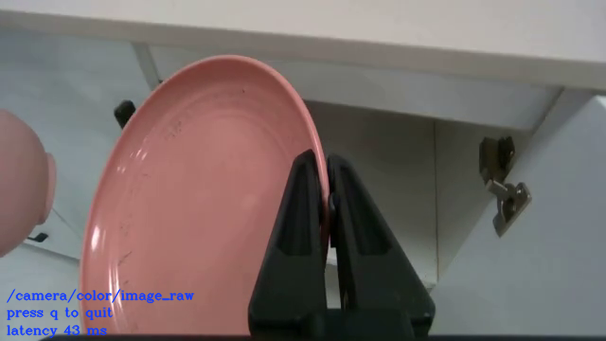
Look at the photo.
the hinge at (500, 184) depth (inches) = 11.5
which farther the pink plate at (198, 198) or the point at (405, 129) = point at (405, 129)
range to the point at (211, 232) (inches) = 6.2
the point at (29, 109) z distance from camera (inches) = 18.1
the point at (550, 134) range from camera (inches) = 9.5
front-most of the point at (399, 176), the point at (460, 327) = point at (460, 327)
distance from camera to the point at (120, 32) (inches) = 11.3
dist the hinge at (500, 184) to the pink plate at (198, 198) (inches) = 11.0
